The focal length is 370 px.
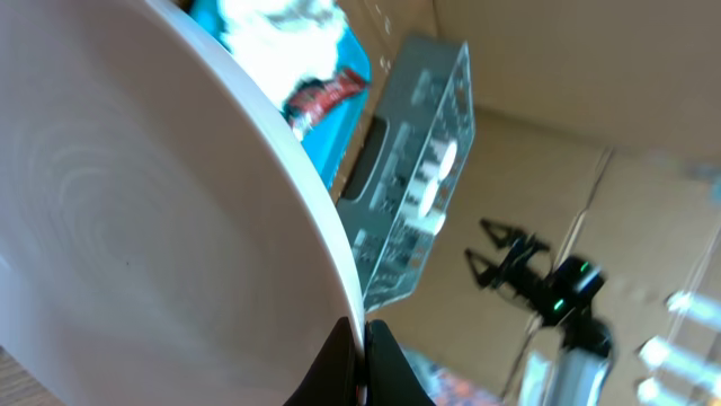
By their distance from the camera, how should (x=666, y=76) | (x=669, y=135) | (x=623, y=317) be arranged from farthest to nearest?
1. (x=623, y=317)
2. (x=669, y=135)
3. (x=666, y=76)

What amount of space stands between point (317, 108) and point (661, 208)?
3.548 ft

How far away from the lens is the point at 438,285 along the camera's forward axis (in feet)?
3.781

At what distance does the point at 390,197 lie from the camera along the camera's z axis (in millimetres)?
605

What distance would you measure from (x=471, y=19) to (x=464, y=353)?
90.2cm

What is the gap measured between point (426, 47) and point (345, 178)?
26.4 cm

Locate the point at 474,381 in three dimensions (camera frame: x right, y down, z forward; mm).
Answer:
(336, 524, 1075)

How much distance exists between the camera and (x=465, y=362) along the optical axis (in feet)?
3.581

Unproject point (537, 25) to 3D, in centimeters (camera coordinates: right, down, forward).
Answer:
(32.6, -32.9, 66.8)

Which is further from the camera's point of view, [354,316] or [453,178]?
[453,178]

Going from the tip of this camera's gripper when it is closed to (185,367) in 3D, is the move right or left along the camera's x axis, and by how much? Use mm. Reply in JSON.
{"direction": "left", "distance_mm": 64}

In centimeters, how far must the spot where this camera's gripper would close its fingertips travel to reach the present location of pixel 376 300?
65.9

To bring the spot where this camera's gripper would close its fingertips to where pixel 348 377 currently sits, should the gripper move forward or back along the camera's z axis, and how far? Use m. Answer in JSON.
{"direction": "back", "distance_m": 0.031}

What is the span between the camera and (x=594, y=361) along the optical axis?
0.576 meters

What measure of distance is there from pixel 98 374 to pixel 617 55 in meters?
0.850

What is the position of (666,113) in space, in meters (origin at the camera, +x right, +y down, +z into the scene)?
(0.668, -0.198, 0.791)

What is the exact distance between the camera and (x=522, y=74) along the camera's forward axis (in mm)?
862

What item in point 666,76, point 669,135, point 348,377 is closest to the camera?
point 348,377

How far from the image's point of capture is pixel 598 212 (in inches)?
41.61

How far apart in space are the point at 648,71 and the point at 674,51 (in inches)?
3.09

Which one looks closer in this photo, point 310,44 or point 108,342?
point 108,342

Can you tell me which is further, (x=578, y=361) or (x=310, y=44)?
(x=578, y=361)

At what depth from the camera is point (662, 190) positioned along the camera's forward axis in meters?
1.019

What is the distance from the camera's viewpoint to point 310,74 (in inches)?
14.59

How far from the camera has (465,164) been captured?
1.185m

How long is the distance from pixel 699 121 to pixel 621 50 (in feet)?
1.001

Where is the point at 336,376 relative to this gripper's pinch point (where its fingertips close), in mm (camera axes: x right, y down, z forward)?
(-3, -4, -32)
